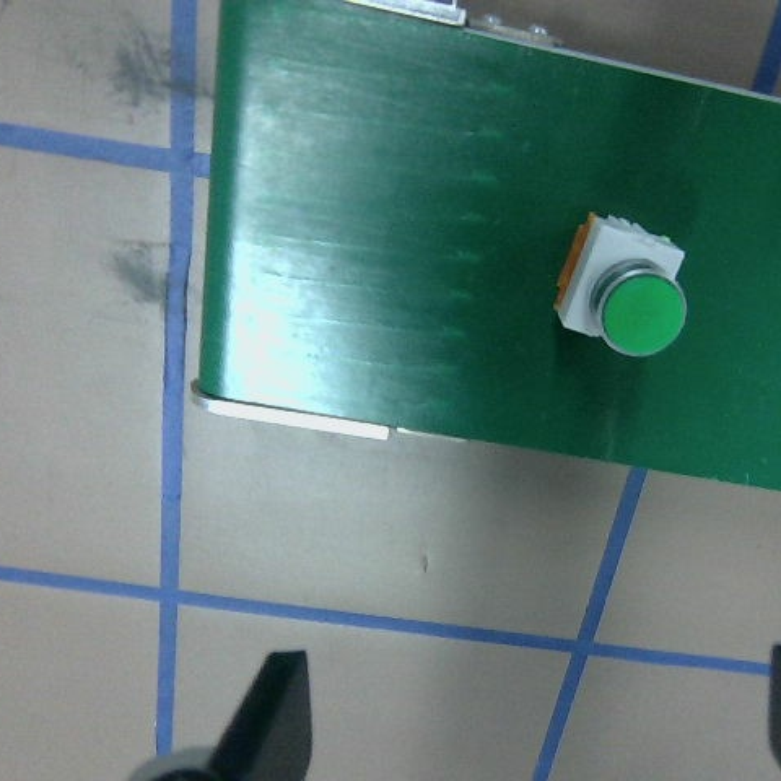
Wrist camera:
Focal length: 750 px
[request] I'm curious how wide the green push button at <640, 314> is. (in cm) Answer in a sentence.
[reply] For the green push button at <640, 314>, the width is 2.8 cm.
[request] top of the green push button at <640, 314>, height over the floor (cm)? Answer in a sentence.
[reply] The top of the green push button at <640, 314> is 10.5 cm above the floor.
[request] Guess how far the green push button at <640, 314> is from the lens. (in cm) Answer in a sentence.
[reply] Along the camera's viewing axis, the green push button at <640, 314> is 25.1 cm out.
